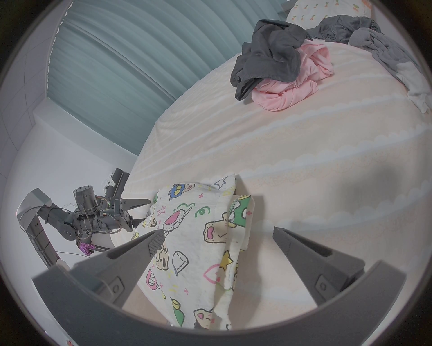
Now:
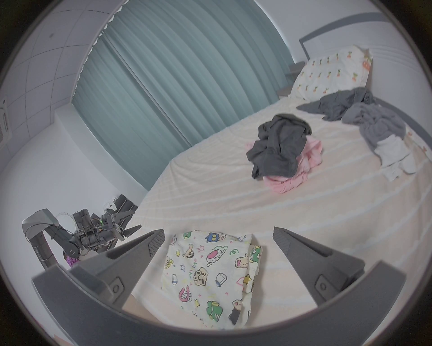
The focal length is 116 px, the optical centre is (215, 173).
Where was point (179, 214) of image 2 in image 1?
[158, 168]
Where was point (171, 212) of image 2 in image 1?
[151, 169]
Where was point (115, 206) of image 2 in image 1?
[113, 181]
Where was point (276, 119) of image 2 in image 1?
[261, 24]
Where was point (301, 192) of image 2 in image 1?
[312, 105]
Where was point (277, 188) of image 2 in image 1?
[273, 104]
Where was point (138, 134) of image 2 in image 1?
[118, 101]
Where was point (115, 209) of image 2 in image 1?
[113, 184]
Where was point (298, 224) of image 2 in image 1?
[316, 150]
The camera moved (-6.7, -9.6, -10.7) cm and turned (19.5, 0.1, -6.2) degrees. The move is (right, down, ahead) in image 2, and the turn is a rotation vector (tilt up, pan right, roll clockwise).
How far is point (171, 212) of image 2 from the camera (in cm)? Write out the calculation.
In image 1: (151, 169)
Lens distortion: too large to triangulate
Estimated depth ~ 60.2 cm
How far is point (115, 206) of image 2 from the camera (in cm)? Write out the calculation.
In image 1: (113, 181)
Lens distortion: too large to triangulate
Estimated depth ~ 173.6 cm
